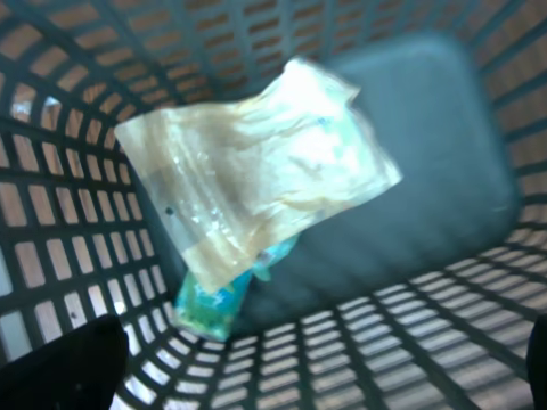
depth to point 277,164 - 329 mm
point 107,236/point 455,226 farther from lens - point 455,226
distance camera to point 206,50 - 296 mm
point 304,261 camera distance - 374 mm
